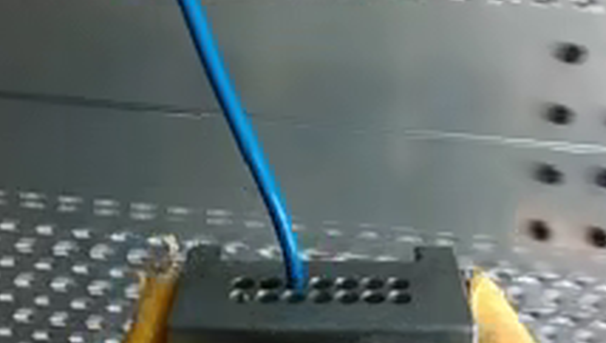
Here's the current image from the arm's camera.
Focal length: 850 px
Q1. what is distance of the point at (233, 228) to the camera
A1. 44.8 centimetres.

Q2. Distance of the point at (267, 100) from the lens?
A2. 43.3 centimetres.

Q3. Tell me the distance from the viewpoint to the point at (457, 242).
A3. 44.1 centimetres.

Q4. distance from camera to the point at (454, 199)?
A4. 43.6 centimetres.

Q5. What distance is the point at (123, 225) from the camera at?
A5. 45.2 centimetres.

Q6. The point at (403, 151) is how far from the camera?
A6. 43.3 centimetres.

